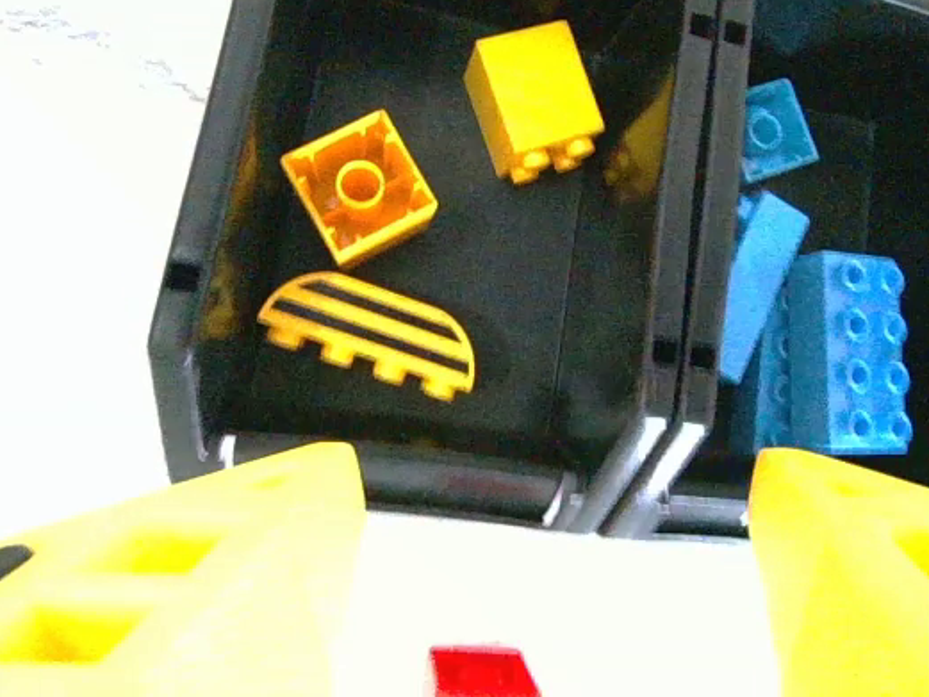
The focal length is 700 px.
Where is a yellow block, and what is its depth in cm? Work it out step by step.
Pixel: (535, 100)
Endpoints: (510, 33), (556, 170)
Span in the image = √((556 - 510)² + (170 - 33)²) = 145 px
Physical span ≈ 4.9 cm
Depth = focal length × physical span / span in the image = 700 × 4.9 / 145 = 23.7 cm
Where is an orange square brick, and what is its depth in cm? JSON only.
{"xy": [357, 186], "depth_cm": 20.3}
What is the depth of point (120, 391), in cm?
21.3
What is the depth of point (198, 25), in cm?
23.3
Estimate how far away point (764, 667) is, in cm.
25.2
